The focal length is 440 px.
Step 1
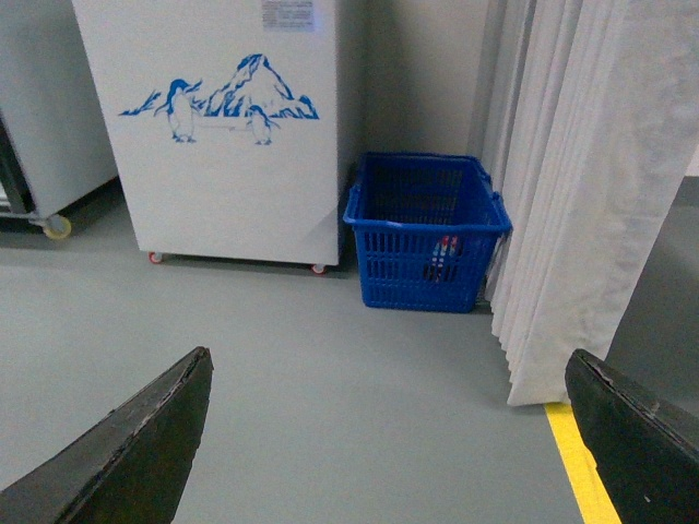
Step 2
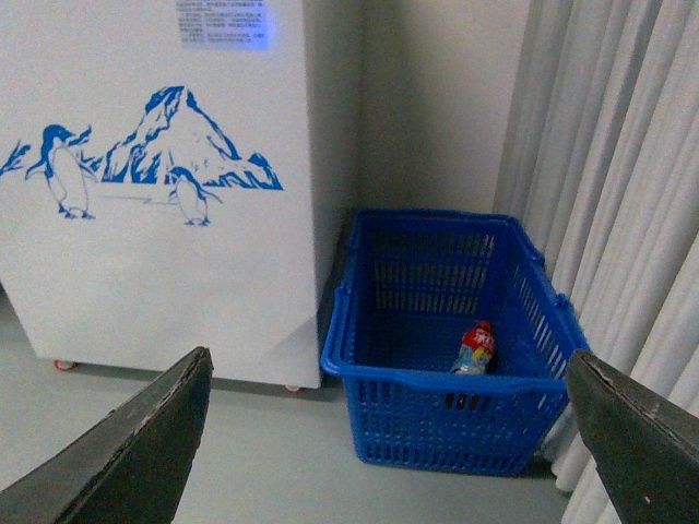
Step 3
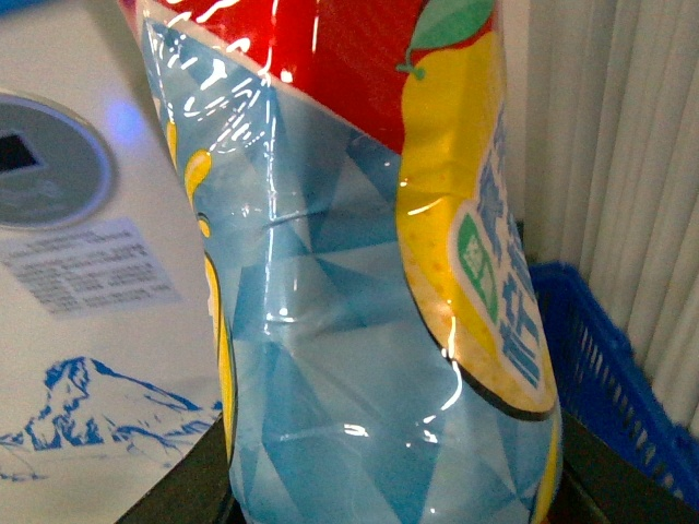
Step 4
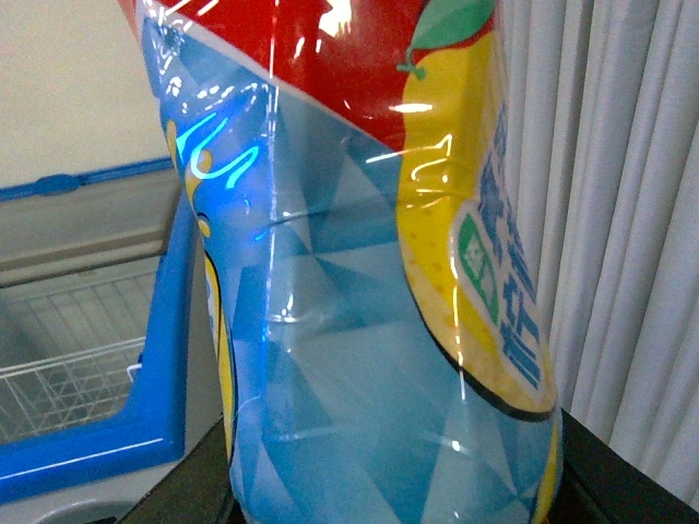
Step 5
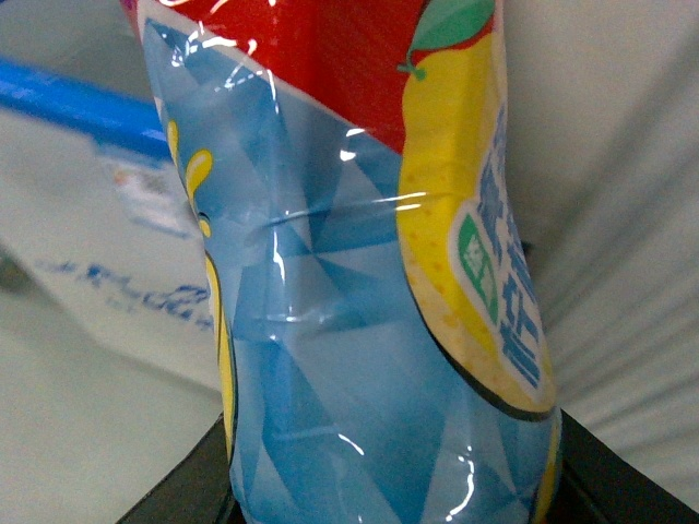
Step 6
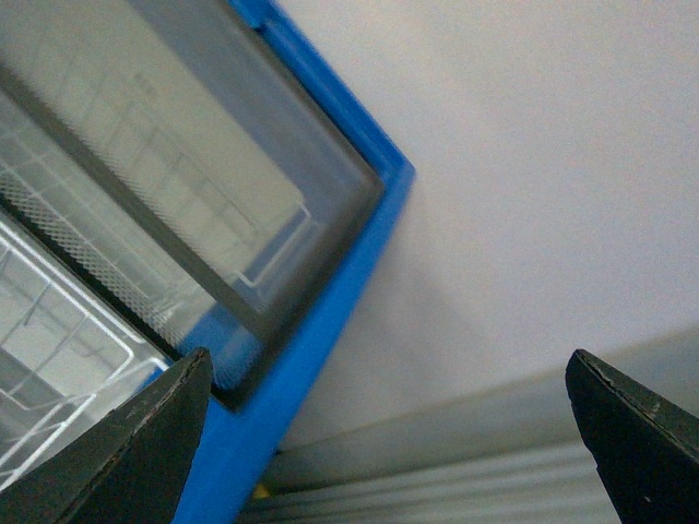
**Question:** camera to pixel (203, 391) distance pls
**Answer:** 95 millimeters

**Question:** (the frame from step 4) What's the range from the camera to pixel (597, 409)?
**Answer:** 485 millimeters

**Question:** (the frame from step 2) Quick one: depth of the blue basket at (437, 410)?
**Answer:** 600 millimeters

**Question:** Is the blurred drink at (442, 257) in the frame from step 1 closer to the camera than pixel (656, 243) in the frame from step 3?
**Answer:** nope

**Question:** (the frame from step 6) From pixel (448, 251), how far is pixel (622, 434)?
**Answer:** 533 millimeters

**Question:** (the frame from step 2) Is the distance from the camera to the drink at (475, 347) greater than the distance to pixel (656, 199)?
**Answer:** yep

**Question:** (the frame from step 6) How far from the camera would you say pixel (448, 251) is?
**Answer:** 605 millimeters

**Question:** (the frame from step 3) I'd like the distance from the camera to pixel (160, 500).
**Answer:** 61 millimeters

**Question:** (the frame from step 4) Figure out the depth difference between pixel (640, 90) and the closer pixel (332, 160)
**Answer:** 277 millimeters

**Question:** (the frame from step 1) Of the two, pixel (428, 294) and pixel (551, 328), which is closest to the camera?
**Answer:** pixel (551, 328)

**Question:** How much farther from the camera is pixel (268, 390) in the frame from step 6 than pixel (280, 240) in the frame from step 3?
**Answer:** 190 millimeters

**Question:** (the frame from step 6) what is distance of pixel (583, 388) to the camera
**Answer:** 96 millimeters

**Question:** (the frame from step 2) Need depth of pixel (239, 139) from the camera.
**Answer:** 540 millimeters

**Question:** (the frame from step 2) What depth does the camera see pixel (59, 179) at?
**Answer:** 589 millimeters

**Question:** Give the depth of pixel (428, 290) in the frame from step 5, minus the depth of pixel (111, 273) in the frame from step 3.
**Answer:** -219 millimeters

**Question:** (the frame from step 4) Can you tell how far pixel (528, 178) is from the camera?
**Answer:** 491 millimeters

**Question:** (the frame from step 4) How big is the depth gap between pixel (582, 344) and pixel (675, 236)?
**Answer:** 144 millimeters

